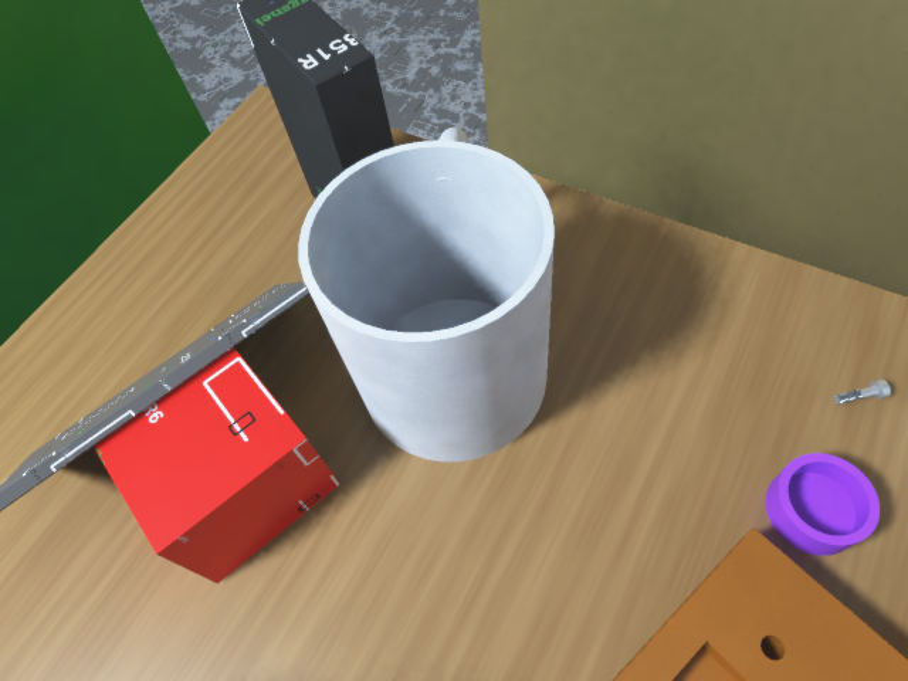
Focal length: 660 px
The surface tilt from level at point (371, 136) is 90 deg.
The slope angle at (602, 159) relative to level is 90 deg.
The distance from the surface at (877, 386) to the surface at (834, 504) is 54 mm.
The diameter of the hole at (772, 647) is 7 mm.
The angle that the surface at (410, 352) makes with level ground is 90 deg.
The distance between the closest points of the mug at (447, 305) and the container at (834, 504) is 92 mm.
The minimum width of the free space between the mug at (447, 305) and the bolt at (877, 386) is 114 mm.
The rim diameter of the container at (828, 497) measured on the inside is 27 mm.
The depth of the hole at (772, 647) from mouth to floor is 13 mm.
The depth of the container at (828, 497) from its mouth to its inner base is 11 mm.
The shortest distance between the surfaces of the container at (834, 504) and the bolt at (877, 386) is 29 mm.
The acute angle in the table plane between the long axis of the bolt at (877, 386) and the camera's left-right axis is 13 deg.
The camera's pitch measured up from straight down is 31 deg.
